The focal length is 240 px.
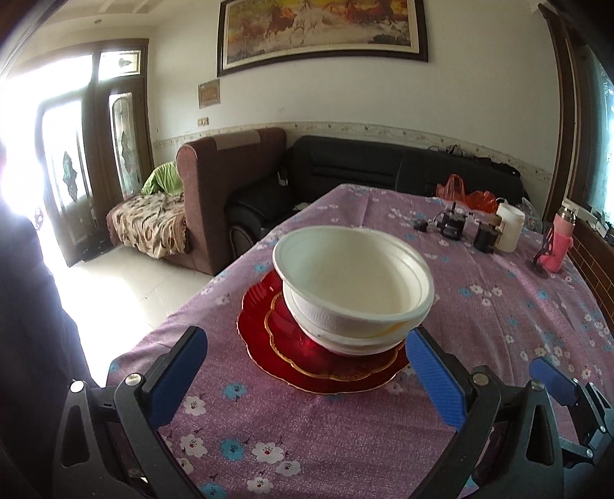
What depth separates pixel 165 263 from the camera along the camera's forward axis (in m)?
1.712

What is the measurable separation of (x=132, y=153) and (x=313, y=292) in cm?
331.9

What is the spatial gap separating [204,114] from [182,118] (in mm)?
388

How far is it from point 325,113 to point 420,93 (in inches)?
31.13

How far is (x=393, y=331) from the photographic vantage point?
0.575ft

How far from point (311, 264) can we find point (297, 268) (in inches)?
0.88

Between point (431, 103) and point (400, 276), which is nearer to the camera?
point (400, 276)

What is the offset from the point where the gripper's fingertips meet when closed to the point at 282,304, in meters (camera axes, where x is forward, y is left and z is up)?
(0.158, 0.030, -0.022)

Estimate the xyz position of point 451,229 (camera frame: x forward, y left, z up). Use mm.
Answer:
(488, -345, 71)

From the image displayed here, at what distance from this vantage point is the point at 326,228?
26.8 centimetres

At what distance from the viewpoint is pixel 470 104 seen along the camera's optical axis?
1152mm

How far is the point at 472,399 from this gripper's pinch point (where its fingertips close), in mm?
96

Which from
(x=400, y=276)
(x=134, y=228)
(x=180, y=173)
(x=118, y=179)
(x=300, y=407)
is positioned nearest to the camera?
(x=300, y=407)

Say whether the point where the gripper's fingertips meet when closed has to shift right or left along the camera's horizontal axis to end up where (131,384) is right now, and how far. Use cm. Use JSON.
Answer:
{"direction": "left", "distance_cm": 6.1}

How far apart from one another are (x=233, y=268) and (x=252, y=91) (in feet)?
6.915

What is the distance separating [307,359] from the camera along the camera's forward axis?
0.749 ft

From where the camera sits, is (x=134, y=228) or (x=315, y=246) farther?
(x=134, y=228)

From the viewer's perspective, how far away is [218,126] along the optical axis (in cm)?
205.6

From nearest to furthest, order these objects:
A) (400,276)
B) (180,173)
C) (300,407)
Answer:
(300,407) → (400,276) → (180,173)

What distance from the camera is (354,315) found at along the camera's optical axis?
5.95 inches

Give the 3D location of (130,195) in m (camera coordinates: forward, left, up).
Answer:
(2.277, 2.218, 0.803)

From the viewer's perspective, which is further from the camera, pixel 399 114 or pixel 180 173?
pixel 399 114

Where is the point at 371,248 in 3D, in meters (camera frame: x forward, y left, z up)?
(0.267, -0.074, 0.012)

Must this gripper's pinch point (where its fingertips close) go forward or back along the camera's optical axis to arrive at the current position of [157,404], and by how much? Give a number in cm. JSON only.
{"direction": "back", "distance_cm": 7.4}

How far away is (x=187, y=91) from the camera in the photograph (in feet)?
6.303

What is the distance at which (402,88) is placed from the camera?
1.321 m

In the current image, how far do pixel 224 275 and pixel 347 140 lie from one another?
153.5 centimetres
